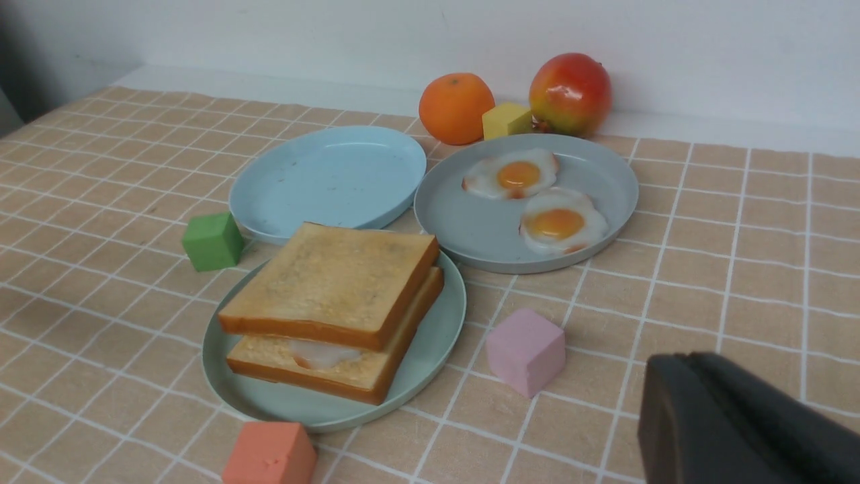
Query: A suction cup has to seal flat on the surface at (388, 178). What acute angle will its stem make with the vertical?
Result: 1 degree
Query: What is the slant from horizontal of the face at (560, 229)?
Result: 2 degrees
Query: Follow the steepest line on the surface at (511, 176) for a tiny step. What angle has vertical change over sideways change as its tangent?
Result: 8 degrees
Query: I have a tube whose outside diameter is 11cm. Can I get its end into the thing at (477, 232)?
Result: yes
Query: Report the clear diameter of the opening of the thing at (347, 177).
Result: 17cm
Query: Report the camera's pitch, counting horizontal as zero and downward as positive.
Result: 39 degrees
